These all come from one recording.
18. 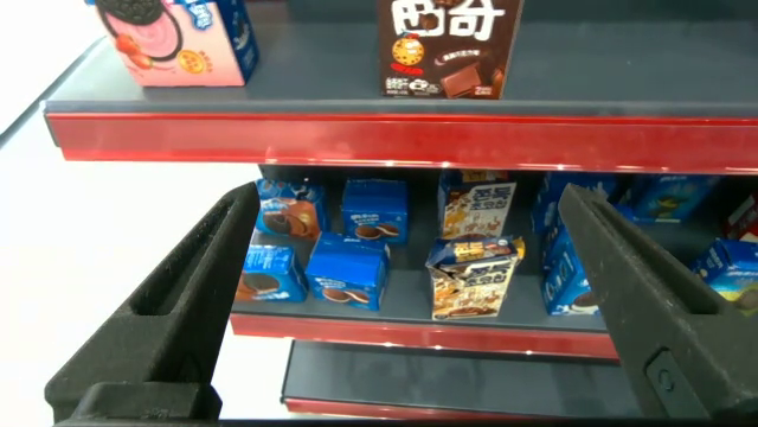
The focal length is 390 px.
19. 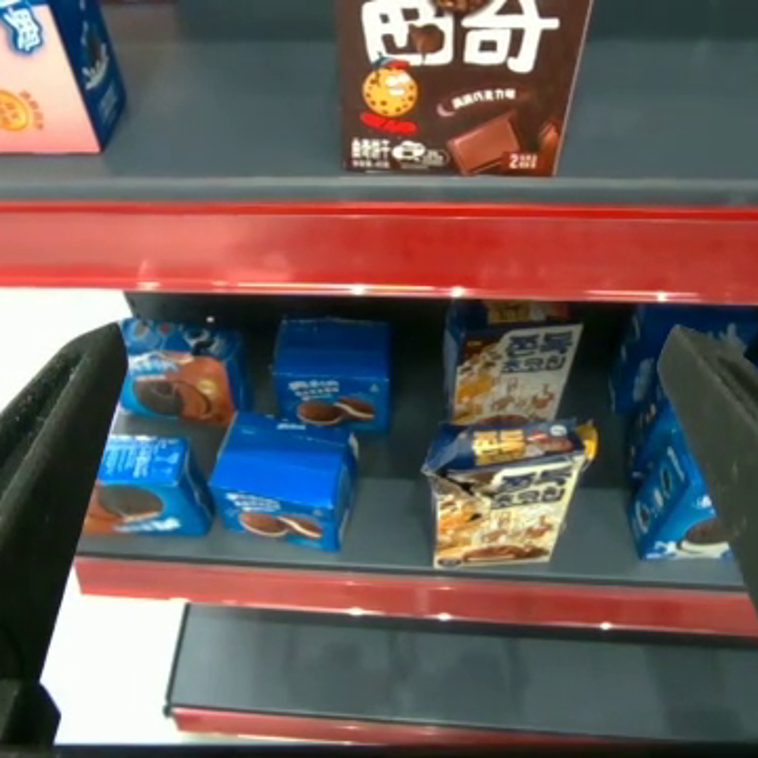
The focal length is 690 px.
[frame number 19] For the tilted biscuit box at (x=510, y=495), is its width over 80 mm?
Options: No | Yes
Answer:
Yes
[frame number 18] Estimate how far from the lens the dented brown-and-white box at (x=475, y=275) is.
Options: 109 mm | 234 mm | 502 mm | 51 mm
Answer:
502 mm
